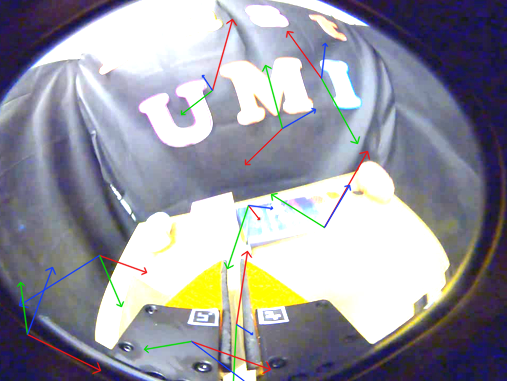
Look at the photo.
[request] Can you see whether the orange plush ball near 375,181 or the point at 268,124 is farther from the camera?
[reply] the point at 268,124
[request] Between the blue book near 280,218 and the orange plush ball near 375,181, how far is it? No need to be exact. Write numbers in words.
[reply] four hundred ten millimetres
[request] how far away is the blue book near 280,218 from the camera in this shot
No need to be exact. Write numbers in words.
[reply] five hundred eleven millimetres
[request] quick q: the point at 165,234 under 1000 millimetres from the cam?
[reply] yes
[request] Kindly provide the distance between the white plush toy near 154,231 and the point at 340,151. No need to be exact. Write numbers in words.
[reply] nine hundred twenty-seven millimetres
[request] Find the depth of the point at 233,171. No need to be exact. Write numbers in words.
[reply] eight hundred two millimetres
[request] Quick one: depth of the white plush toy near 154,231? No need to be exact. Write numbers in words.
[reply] four hundred ninety-nine millimetres
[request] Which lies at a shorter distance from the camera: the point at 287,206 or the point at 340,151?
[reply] the point at 287,206
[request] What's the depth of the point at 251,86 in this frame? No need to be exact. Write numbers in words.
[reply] six hundred one millimetres
